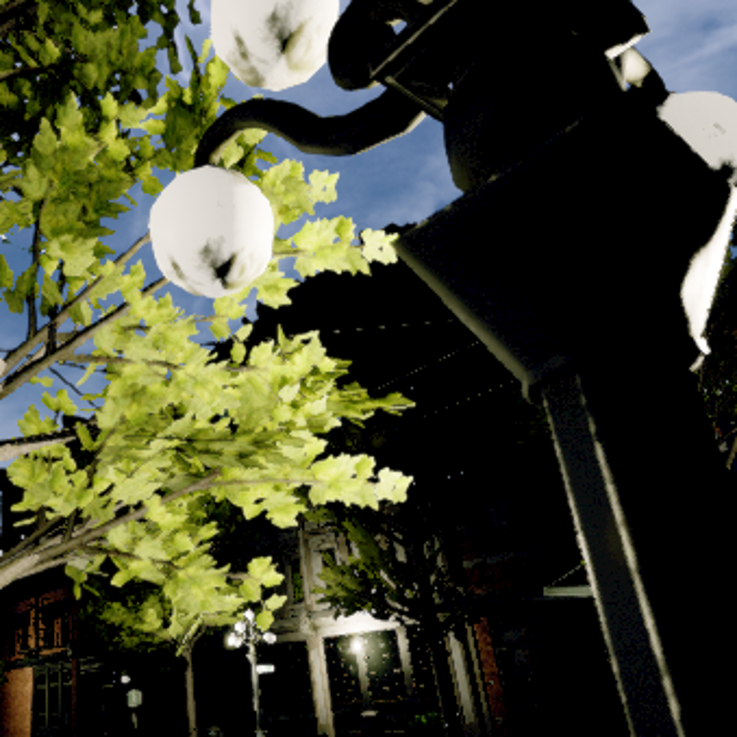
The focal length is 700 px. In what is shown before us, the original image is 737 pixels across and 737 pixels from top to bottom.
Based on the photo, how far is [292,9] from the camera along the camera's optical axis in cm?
124

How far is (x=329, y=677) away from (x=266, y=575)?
63.9 feet

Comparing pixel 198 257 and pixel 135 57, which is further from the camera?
pixel 135 57

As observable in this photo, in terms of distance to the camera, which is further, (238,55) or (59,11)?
(59,11)

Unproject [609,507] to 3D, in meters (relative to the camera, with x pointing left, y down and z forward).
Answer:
(-0.21, 0.13, 0.68)

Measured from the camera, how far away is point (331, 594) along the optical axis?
571 inches

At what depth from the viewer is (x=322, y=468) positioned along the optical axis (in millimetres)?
2753

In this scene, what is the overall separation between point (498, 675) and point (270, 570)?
53.9 feet

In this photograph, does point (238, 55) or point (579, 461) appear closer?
point (579, 461)

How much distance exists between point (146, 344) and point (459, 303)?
1866 mm

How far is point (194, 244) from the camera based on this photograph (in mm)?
1236

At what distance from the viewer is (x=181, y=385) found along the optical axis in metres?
2.47

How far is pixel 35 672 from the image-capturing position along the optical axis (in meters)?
32.2

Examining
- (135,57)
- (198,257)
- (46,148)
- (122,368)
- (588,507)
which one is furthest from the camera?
(135,57)

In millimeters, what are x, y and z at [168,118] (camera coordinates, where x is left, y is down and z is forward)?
(699, -858, 2336)

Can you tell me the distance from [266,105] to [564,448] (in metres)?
0.85

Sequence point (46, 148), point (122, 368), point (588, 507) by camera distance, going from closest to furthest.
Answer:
1. point (588, 507)
2. point (46, 148)
3. point (122, 368)

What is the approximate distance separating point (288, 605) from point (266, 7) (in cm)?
2300

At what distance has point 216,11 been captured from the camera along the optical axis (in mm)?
1266

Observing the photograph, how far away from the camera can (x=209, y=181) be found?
49.3 inches

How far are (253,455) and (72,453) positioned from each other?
61.5 feet

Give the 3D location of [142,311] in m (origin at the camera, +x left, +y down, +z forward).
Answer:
(0.83, -0.20, 2.42)

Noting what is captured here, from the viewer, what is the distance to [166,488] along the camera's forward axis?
363 cm
